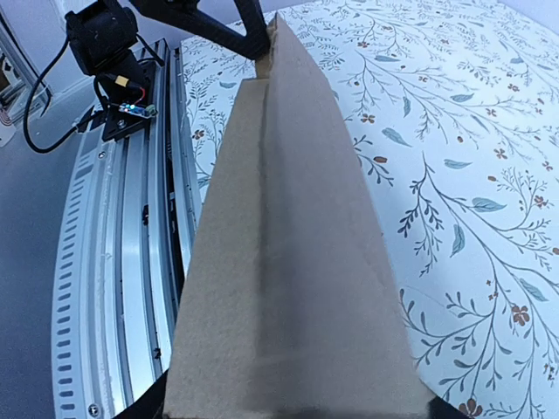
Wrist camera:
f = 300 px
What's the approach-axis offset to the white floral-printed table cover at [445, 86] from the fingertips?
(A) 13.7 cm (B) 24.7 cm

B

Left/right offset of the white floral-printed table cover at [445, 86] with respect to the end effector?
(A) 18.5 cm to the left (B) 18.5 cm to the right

B

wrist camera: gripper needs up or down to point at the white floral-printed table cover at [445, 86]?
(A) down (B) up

B

